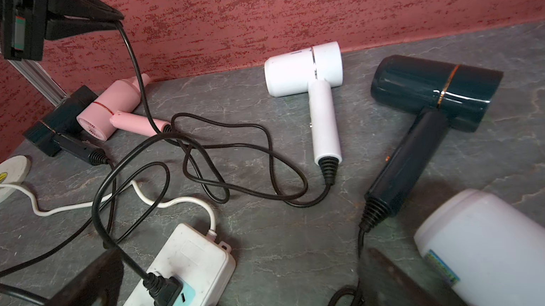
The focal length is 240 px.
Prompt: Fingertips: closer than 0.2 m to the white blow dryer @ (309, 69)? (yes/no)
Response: No

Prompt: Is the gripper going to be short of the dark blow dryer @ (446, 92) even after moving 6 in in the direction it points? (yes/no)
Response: Yes

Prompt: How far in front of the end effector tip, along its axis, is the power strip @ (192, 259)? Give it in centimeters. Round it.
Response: Roughly 11 cm ahead of the tips.

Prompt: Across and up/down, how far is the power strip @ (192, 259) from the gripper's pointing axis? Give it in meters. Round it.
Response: You'd move 0.05 m left and 0.14 m down.

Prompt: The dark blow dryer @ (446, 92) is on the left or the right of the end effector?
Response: right

